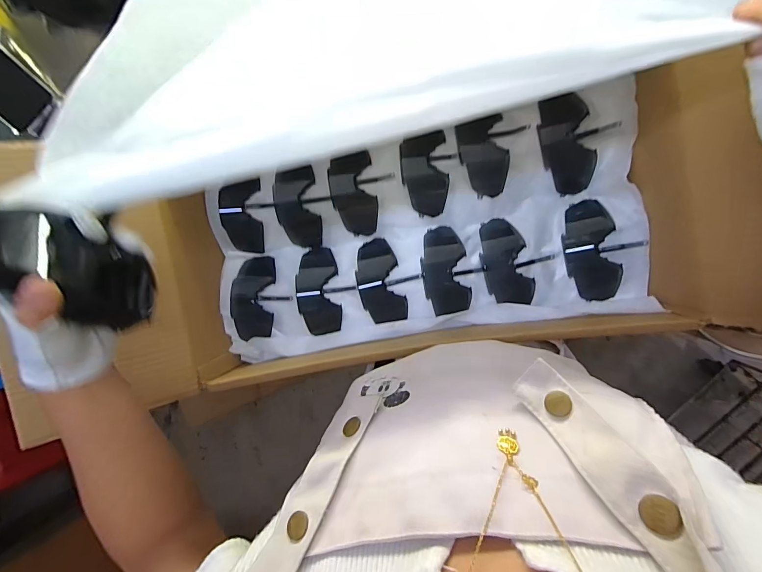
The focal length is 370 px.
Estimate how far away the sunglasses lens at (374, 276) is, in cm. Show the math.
Endpoints: (369, 241), (389, 322)
Physical size ≈ 11.9 cm
Size in pixels = √((389 − 369)² + (322 − 241)²) = 83 px
Distance from the camera = focal length × physical size ÷ size in pixels = 370 × 11.9 ÷ 83 = 53.0 cm
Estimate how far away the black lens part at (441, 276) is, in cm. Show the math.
Endpoints: (438, 226), (451, 314)
Physical size ≈ 12.3 cm
Size in pixels = √((451 − 438)² + (314 − 226)²) = 89 px
Distance from the camera = focal length × physical size ÷ size in pixels = 370 × 12.3 ÷ 89 = 51.1 cm
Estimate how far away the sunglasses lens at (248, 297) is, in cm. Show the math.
Endpoints: (254, 257), (250, 340)
Physical size ≈ 12.0 cm
Size in pixels = √((254 − 250)² + (340 − 257)²) = 83 px
Distance from the camera = focal length × physical size ÷ size in pixels = 370 × 12.0 ÷ 83 = 53.5 cm
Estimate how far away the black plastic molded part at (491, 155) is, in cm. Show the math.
Endpoints: (492, 115), (492, 197)
Physical size ≈ 10.7 cm
Size in pixels = 197 − 115 = 82 px
Distance from the camera = focal length × physical size ÷ size in pixels = 370 × 10.7 ÷ 82 = 48.3 cm
